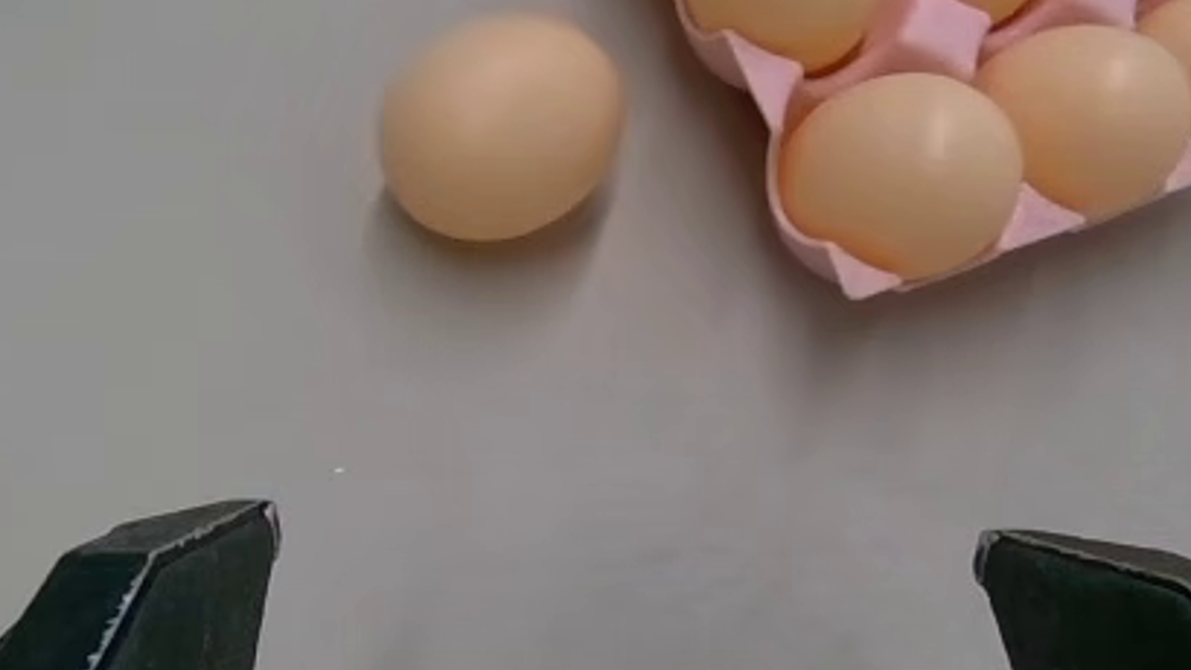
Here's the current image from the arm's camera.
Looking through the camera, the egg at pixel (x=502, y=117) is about 19.4 cm away.
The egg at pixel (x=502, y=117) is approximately 4.5 cm in width.
